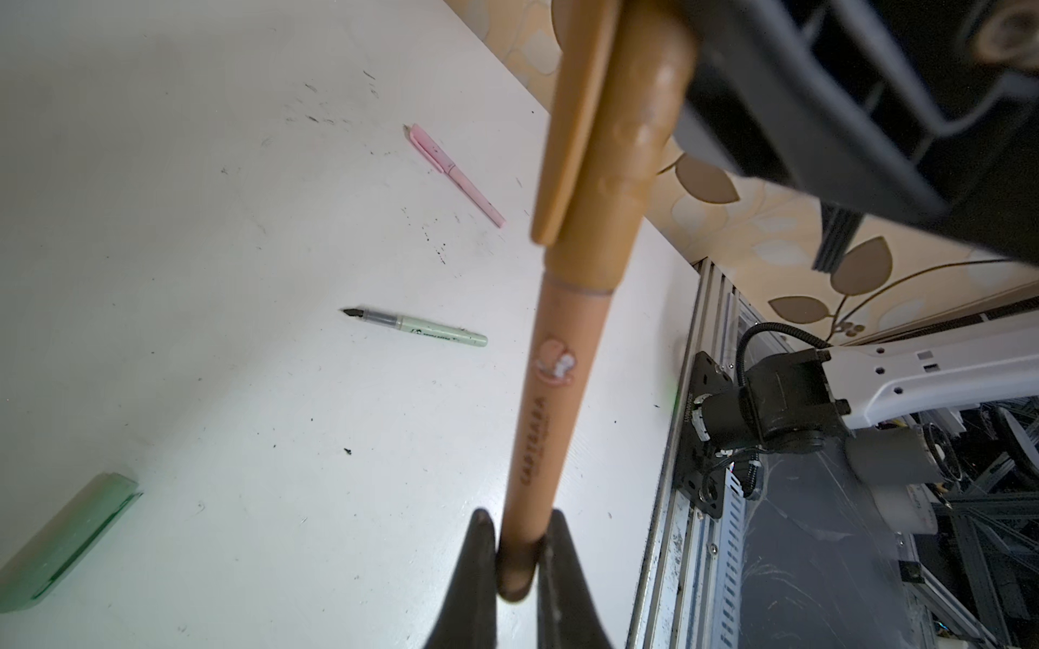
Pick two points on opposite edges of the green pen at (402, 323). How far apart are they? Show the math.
Actual span ~ 12.3 cm
Edges: (342, 311), (487, 341)
Span in the image = sqrt((487 - 342)**2 + (341 - 311)**2) = 148 px
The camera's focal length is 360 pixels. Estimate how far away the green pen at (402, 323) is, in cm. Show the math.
Depth = focal length * actual span / span in the image = 360 * 12.3 / 148 = 29.9 cm
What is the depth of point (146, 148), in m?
0.260
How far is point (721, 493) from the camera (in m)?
0.416
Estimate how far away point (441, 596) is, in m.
0.250
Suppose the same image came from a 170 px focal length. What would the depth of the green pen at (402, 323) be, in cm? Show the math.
Depth = focal length * actual span / span in the image = 170 * 12.3 / 148 = 14.1 cm
